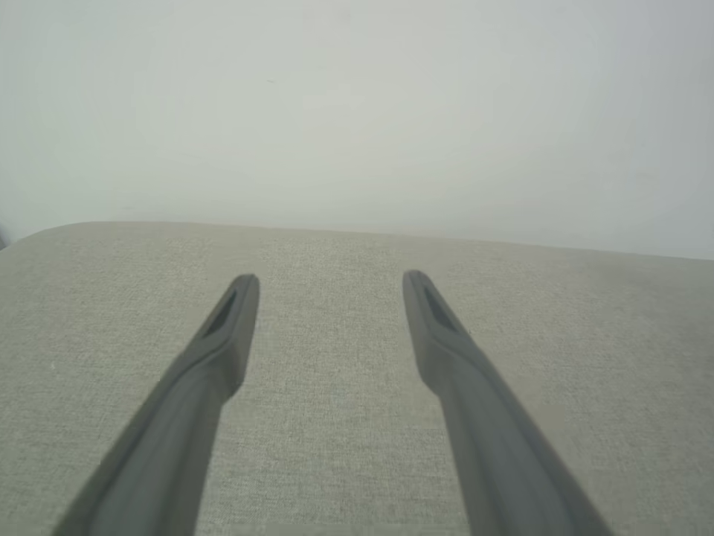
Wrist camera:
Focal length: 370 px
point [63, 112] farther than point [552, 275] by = 14 cm.
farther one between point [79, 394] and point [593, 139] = Point [593, 139].
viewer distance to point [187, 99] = 56 cm.
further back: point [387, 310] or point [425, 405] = Point [387, 310].
